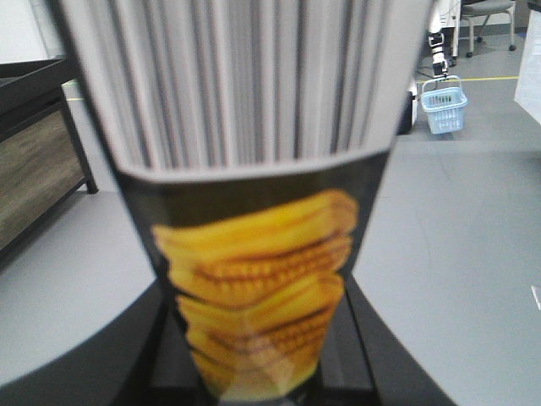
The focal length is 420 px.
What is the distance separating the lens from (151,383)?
0.085 meters

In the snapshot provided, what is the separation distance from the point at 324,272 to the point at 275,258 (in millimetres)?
10

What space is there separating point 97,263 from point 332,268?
1.899 m

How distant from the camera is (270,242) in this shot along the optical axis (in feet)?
0.208

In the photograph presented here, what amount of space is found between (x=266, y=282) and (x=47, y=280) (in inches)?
75.79

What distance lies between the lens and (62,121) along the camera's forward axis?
84.83 inches

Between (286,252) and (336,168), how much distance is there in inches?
0.59

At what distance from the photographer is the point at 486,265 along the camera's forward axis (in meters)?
1.569

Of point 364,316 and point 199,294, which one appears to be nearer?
point 199,294

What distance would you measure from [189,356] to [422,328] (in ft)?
4.684

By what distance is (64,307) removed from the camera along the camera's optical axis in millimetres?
1580

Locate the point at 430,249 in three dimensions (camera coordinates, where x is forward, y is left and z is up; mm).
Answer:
(1677, -681, -260)

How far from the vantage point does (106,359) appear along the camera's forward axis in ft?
0.259

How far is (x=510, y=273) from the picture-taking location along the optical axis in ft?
4.989

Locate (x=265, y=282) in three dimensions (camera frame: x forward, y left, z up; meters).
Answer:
(0.066, -0.001, -0.016)

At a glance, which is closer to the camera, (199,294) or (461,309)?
(199,294)

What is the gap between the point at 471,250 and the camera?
1652 millimetres

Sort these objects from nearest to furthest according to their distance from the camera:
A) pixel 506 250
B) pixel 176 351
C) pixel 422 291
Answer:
pixel 176 351, pixel 422 291, pixel 506 250

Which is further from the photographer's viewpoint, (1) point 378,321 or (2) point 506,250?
(2) point 506,250

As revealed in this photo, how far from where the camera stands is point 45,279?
1.745m

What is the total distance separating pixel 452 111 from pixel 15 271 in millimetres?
2401

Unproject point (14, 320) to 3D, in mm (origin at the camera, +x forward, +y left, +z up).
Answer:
(1545, 903, -501)

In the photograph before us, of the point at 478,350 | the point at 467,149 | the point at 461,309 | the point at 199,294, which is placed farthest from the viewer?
the point at 467,149
